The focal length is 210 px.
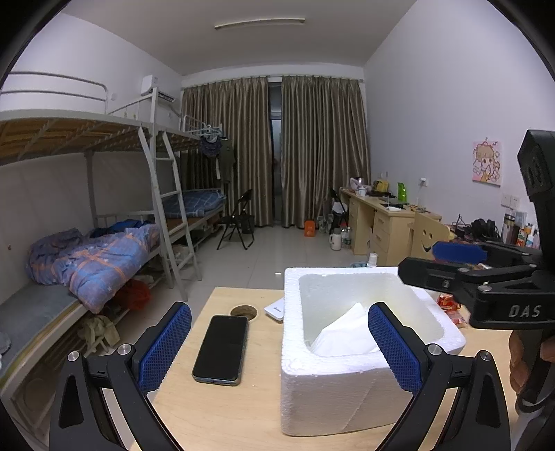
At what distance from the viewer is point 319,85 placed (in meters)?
2.836

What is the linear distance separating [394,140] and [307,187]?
1578mm

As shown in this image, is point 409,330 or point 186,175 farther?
point 186,175

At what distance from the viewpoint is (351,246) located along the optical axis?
2709mm

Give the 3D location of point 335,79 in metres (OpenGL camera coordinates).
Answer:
(0.972, 2.749, -2.777)

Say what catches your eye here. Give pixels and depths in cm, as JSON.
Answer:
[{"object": "wooden table", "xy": [222, 413], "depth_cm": 20.9}, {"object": "black phone", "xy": [222, 350], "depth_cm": 31.2}]

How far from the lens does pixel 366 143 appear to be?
3.080m

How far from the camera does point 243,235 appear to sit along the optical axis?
323.7cm

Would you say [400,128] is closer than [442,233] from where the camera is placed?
No

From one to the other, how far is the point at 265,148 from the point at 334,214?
153.9 cm

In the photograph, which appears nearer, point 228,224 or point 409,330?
point 409,330

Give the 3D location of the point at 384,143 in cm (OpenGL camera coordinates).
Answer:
(149.0, 138.7, -253.2)

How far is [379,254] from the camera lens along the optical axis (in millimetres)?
1733

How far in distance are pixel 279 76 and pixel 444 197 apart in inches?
124.87

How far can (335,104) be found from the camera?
292.4cm

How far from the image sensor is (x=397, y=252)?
153.6 centimetres

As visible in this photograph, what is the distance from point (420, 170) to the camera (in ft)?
5.661

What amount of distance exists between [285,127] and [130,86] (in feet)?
8.140
